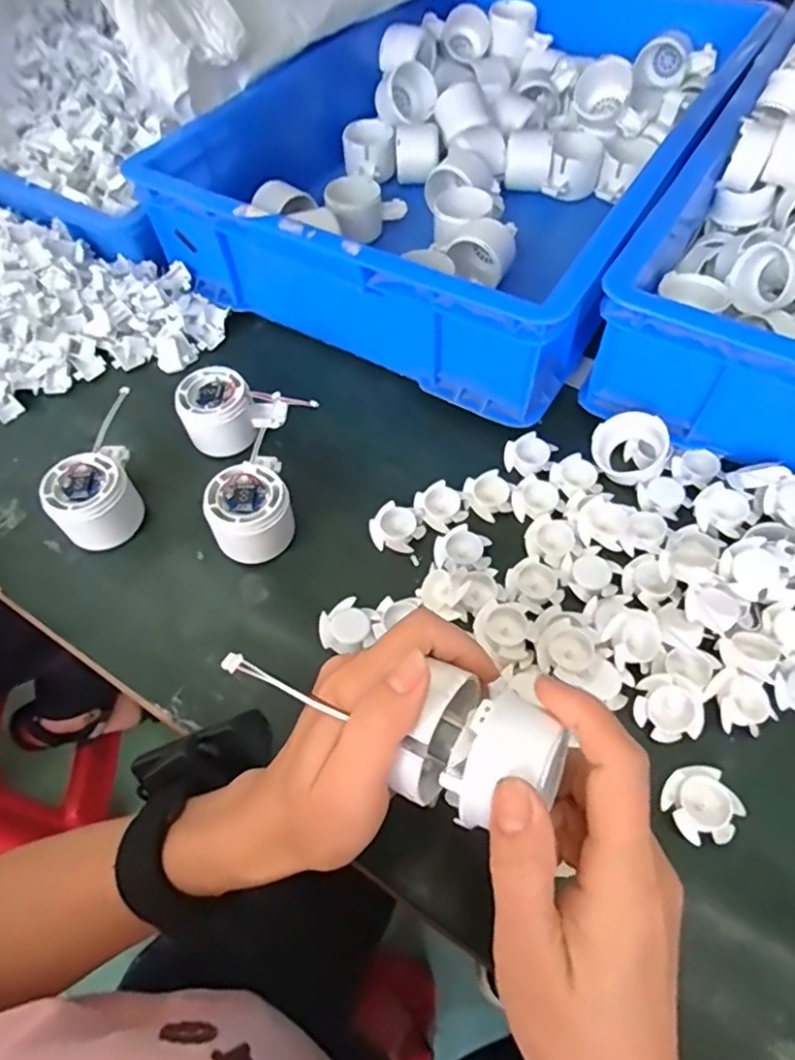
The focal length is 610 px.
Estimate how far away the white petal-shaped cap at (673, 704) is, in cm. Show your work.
Edge pixels: (632, 709), (704, 709)
True size ≈ 4.4 cm
Apparent size = 704 - 632 = 72 px
Distance = focal length × true size / apparent size = 610 × 4.4 / 72 = 37.3 cm
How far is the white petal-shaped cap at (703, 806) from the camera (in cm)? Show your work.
Edge pixels: (660, 809), (745, 809)
True size ≈ 4.9 cm
Apparent size = 745 - 660 = 85 px
Distance = focal length × true size / apparent size = 610 × 4.9 / 85 = 35.2 cm
